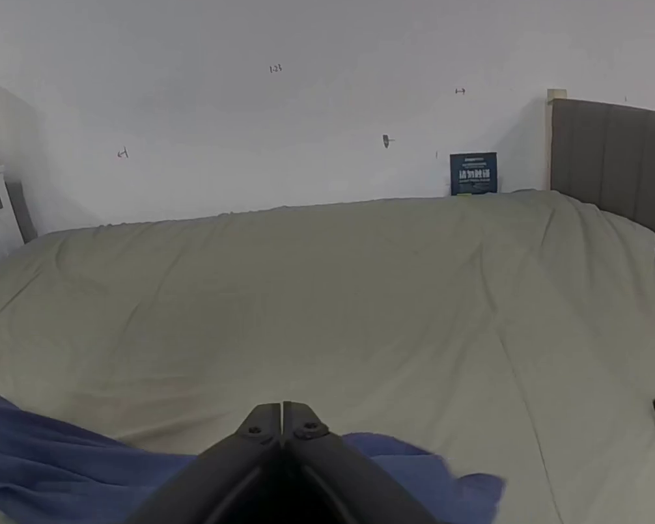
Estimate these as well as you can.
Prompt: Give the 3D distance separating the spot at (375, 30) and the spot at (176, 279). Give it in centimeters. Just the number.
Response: 99.4

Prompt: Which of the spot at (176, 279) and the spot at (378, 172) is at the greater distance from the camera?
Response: spot at (378, 172)

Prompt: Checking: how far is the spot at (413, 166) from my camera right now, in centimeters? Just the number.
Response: 126.0

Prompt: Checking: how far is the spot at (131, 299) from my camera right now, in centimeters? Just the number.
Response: 69.7

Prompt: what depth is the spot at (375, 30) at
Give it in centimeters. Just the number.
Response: 106.7

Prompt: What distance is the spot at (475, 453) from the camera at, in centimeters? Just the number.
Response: 34.6

